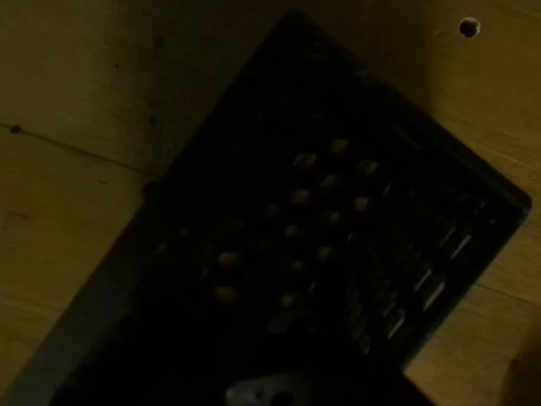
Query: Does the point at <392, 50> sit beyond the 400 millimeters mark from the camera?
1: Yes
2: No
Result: 2
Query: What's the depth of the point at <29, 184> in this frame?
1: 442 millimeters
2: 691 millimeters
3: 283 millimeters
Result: 3
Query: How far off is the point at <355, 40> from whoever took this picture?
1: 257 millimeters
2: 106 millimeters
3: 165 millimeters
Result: 1
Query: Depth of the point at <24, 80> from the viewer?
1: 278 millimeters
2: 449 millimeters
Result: 1
